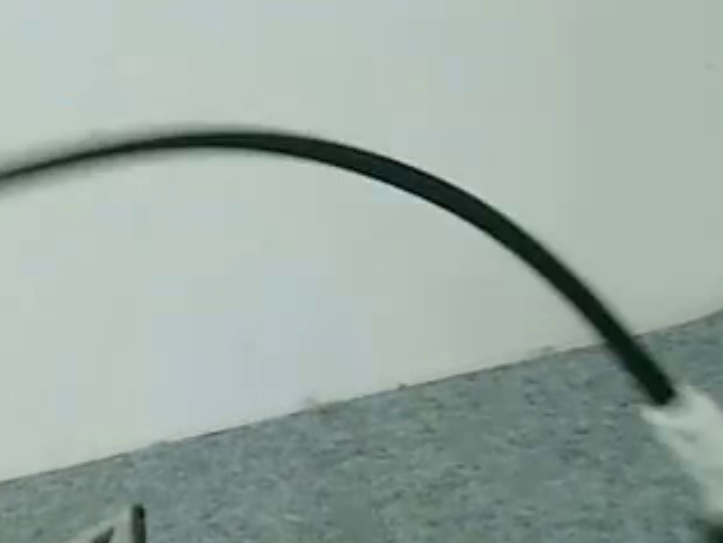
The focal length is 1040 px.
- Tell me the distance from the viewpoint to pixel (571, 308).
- 21.1 inches
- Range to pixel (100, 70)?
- 17.1 inches
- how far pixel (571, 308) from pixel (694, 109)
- 4.2 inches
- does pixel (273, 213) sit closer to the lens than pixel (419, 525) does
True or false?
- false
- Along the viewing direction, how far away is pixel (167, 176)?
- 18.1 inches
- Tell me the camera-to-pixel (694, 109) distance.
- 19.7 inches
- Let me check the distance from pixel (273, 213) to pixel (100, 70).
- 3.9 inches
